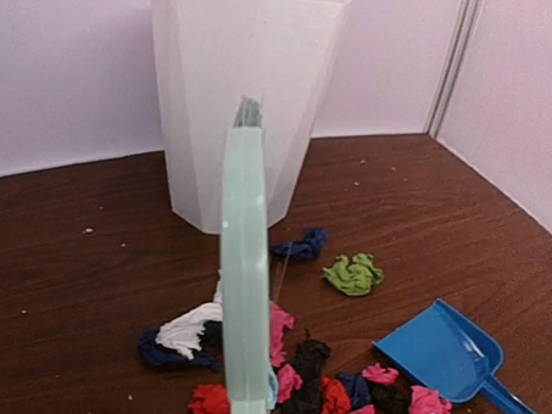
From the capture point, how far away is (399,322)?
43.0cm

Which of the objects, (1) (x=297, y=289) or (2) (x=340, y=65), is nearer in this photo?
(1) (x=297, y=289)

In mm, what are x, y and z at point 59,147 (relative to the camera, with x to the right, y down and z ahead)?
(-344, -100, 589)

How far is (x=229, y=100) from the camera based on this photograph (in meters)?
0.39

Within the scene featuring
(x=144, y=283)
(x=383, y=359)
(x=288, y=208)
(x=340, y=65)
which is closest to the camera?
(x=383, y=359)

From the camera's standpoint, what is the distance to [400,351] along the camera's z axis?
39.2 cm

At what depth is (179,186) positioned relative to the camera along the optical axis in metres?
0.49

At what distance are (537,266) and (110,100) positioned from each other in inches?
28.46

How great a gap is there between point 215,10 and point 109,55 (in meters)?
0.30

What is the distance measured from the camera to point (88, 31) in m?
0.52

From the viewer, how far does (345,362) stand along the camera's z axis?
1.233 feet

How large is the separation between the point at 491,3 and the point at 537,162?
0.35 m

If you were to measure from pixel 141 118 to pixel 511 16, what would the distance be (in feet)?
2.49

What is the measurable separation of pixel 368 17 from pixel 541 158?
435 millimetres

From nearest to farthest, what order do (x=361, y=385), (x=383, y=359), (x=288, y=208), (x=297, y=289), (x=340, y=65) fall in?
(x=361, y=385), (x=383, y=359), (x=297, y=289), (x=288, y=208), (x=340, y=65)

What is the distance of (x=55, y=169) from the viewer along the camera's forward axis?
1.865ft

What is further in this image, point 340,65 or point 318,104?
point 340,65

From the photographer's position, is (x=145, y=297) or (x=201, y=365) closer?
(x=201, y=365)

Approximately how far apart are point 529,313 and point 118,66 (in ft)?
2.25

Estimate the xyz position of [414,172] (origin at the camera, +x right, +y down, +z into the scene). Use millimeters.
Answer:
(259, -67, 737)

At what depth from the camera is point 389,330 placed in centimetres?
41.8

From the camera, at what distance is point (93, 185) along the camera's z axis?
549 mm

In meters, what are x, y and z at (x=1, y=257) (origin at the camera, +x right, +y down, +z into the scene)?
(-0.323, 0.055, 0.407)
